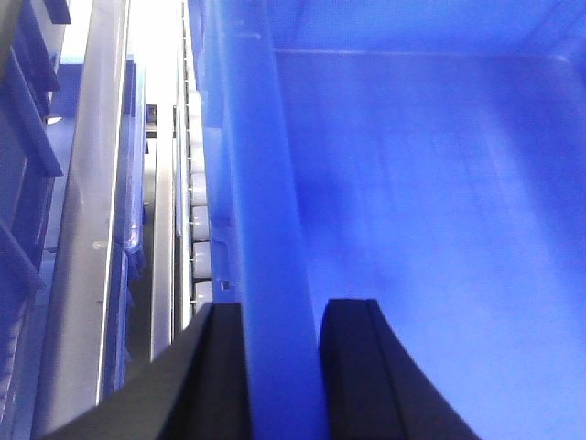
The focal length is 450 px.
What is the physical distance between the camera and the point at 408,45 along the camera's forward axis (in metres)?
0.34

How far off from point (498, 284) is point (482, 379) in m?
0.06

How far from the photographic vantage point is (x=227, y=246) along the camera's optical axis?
0.869 feet

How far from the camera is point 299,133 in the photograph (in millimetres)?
316

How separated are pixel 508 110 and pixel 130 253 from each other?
30.9cm

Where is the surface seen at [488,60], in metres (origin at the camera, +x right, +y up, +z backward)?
(0.163, 0.112, -0.360)

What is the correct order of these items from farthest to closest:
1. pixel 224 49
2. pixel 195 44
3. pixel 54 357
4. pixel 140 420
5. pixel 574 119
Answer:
pixel 574 119
pixel 54 357
pixel 195 44
pixel 224 49
pixel 140 420

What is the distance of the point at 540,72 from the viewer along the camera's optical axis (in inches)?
14.19

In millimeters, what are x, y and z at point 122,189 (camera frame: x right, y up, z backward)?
(-130, 9, -365)

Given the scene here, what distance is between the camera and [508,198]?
31.7cm

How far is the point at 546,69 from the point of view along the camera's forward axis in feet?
1.19

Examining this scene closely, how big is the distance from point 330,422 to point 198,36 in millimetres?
196

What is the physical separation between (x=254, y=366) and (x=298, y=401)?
0.41 inches

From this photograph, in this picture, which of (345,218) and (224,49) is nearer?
(224,49)

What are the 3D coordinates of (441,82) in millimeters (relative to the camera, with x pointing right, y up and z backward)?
(120, 89, -343)

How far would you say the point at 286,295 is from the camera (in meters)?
0.10

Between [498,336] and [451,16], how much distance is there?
0.22 metres

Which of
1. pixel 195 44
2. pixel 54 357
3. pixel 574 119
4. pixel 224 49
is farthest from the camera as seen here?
pixel 574 119

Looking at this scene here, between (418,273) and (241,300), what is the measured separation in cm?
21.2

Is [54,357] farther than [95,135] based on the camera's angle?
No

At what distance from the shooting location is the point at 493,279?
0.951ft

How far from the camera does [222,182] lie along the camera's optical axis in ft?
0.76

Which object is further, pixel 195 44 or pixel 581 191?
pixel 581 191
